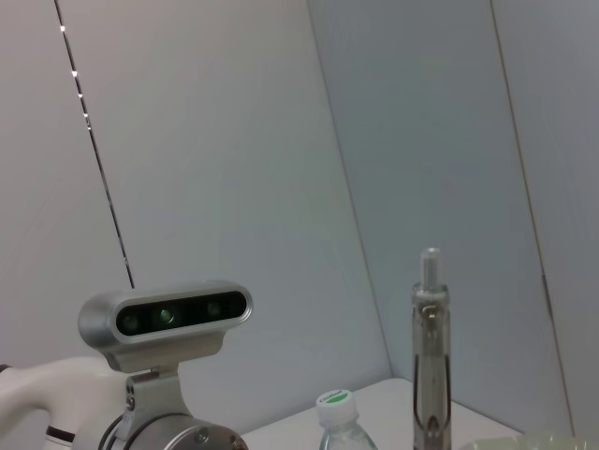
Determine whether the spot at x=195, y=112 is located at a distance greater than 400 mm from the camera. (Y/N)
Y
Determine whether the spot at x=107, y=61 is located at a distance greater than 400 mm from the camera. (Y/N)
Y
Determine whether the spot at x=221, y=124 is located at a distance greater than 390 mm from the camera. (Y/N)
Y
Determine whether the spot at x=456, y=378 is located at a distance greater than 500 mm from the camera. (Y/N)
Y
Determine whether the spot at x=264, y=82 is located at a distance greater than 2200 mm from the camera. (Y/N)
N
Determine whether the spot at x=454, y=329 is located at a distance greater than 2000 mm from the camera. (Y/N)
N
